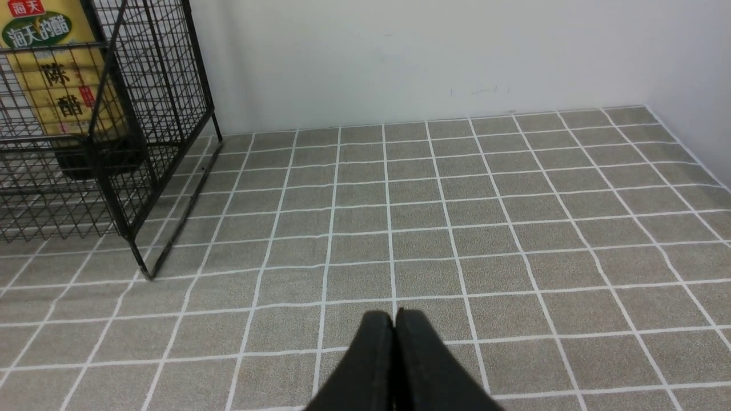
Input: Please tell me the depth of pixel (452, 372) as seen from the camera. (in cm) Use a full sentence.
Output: Relative to the camera, pixel (452, 372) sits at a depth of 8.7 cm.
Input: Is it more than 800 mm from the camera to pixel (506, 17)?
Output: No.
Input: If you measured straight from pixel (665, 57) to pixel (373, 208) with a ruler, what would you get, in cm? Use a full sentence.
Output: Pixel (665, 57) and pixel (373, 208) are 37.4 cm apart.
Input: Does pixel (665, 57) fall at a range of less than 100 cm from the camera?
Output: Yes.
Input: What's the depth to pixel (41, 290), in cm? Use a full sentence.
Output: From where the picture was taken, pixel (41, 290) is about 40.6 cm away.
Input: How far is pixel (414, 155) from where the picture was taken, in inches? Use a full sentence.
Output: Seen from the camera, pixel (414, 155) lies at a depth of 21.1 in.
